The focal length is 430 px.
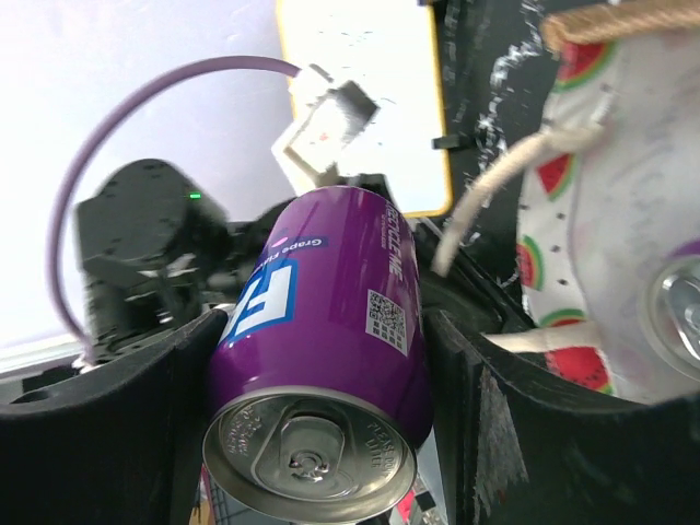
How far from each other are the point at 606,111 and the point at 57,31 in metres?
0.576

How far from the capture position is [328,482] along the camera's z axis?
11.4 cm

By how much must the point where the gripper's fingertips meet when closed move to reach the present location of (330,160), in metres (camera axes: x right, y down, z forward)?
(-0.002, -0.072, 0.075)

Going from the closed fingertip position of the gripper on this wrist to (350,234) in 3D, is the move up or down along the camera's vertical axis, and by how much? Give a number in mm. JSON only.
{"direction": "up", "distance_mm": 27}

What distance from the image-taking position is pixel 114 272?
224mm

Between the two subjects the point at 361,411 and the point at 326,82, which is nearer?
the point at 361,411

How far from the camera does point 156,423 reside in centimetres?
8.4

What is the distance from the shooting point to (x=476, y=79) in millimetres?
439

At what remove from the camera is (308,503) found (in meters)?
0.119

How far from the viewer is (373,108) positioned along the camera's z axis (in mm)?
219

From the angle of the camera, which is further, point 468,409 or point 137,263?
point 137,263

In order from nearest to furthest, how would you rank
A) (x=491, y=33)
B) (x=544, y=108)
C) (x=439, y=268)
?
(x=439, y=268) → (x=544, y=108) → (x=491, y=33)

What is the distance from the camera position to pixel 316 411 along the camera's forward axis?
0.102 meters

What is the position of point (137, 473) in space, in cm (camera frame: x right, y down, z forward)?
(-3.8, 3.7, 7.6)

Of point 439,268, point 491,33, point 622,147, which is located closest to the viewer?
point 622,147

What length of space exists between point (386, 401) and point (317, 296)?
0.033 m

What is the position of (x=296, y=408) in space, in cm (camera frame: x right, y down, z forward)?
(-1.3, 3.4, 10.2)

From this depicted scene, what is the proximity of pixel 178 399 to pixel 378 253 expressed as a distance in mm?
74

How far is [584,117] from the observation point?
0.627ft

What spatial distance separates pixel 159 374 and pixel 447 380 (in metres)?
0.068

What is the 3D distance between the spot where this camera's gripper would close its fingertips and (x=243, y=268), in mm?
133

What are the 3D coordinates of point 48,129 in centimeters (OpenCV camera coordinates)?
(-38.7, -17.5, 54.4)

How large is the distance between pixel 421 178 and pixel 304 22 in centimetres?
24.7

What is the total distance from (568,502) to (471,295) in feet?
0.736

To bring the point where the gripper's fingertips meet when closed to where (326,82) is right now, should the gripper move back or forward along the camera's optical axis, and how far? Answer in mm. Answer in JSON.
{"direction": "forward", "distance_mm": 67}

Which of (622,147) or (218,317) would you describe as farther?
(622,147)

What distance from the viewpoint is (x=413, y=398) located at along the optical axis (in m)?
0.109
